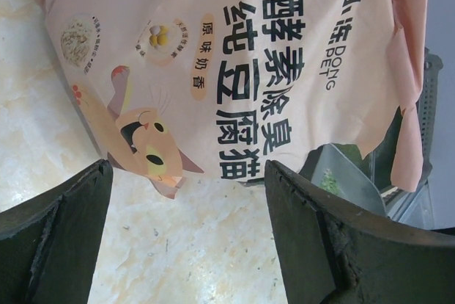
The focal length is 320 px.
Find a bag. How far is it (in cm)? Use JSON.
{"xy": [241, 56], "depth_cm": 18.2}
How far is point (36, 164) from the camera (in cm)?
28.7
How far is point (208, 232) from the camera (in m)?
0.409
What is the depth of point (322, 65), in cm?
19.1
